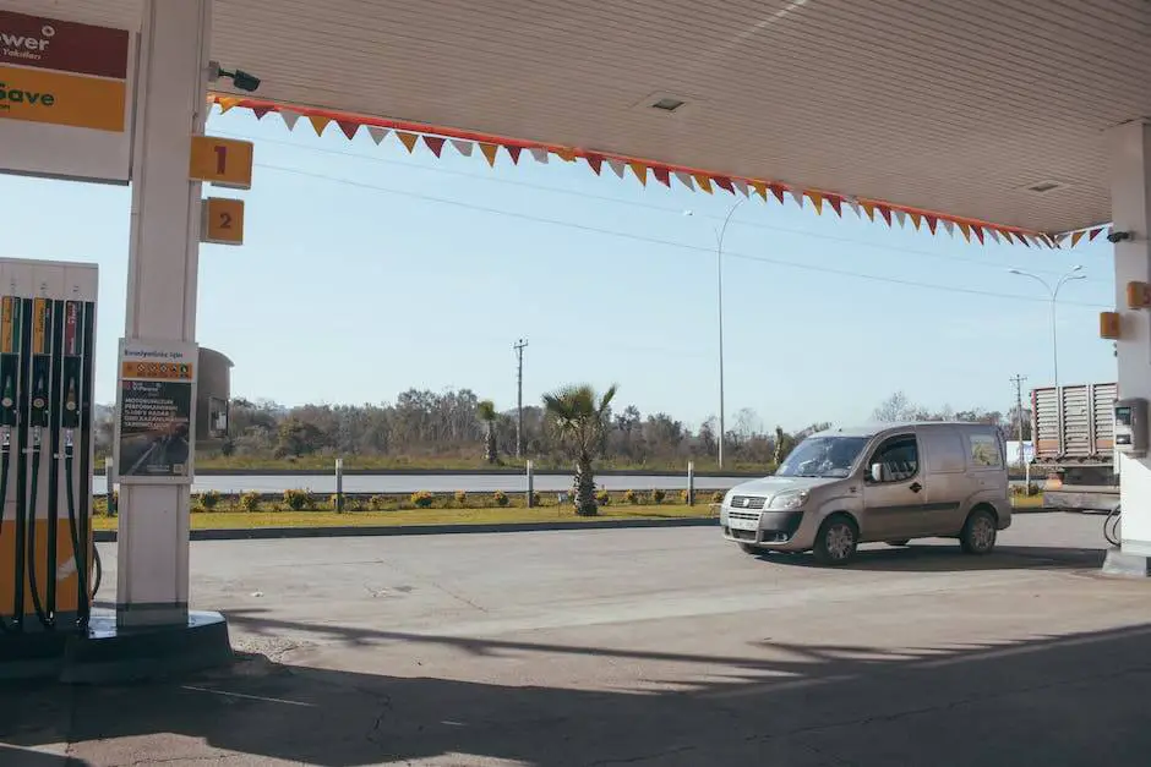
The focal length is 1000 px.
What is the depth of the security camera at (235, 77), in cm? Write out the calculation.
Edges: (209, 69), (259, 86)
True size ≈ 39.7 cm
Size in pixels = √((259 - 209)² + (86 - 69)²) = 53 px
Distance = focal length · true size / size in pixels = 1000 · 39.7 / 53 = 749.1 cm
